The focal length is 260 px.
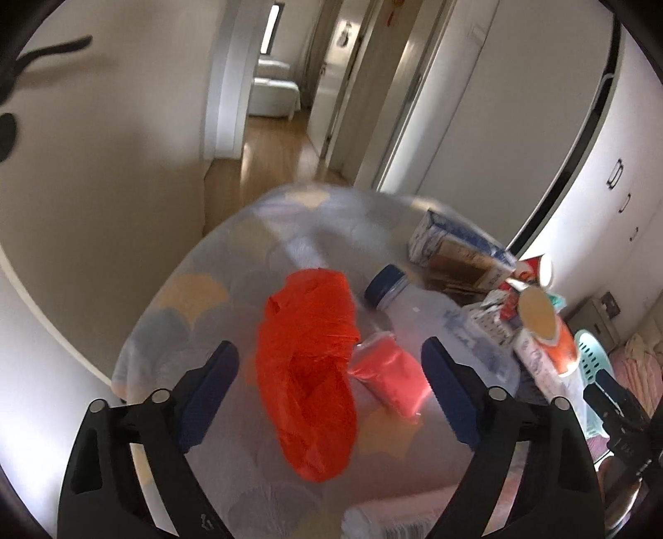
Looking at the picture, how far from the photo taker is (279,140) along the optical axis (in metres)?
2.438

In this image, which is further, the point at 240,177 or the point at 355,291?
the point at 240,177

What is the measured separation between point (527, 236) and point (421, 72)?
69.8 cm

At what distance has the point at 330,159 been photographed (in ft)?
7.016

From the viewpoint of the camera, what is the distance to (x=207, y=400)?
75 millimetres

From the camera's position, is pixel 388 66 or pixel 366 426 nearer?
pixel 366 426

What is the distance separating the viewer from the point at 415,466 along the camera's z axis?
13.9cm

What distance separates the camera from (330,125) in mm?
2067

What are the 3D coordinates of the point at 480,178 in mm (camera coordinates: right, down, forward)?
(513, -328, 727)

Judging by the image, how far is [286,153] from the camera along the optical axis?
2248 mm

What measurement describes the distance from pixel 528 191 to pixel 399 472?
2.486ft

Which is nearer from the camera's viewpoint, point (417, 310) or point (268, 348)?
point (268, 348)

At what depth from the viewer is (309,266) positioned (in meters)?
0.239

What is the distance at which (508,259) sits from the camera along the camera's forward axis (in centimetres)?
25.9

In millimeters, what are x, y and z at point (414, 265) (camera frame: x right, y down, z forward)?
(95, -10, 282)

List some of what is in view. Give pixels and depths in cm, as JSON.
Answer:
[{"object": "crumpled red plastic bag", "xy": [308, 365], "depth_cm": 11.9}, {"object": "small pink packet", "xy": [389, 379], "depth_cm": 16.3}, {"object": "round table", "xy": [199, 299], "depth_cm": 18.4}]

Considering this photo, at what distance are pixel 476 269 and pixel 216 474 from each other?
306 millimetres

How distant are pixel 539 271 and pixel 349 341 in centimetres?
30.0
